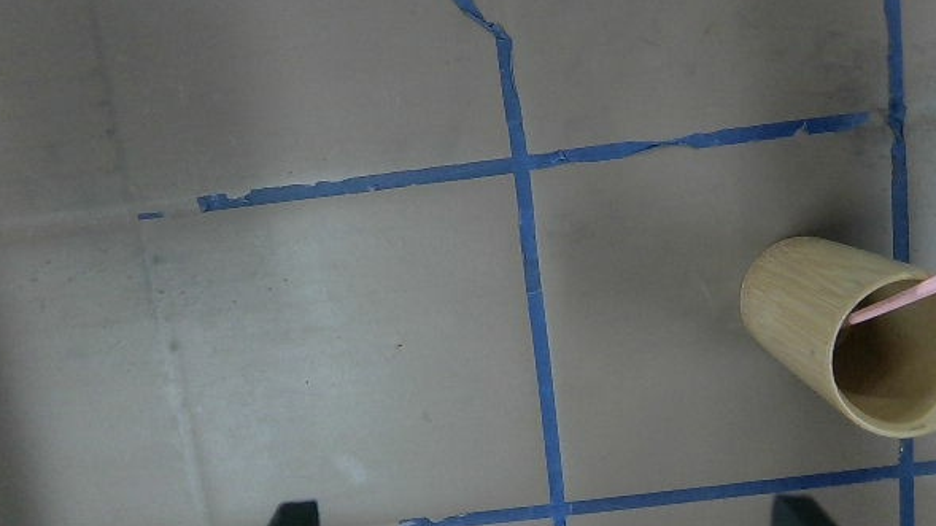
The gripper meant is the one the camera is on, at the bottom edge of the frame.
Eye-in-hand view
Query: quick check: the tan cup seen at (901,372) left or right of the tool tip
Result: right
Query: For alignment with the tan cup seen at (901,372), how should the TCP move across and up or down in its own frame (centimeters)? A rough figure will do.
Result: right: 22, down: 3
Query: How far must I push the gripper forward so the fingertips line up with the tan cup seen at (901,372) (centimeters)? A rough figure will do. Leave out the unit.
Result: 24
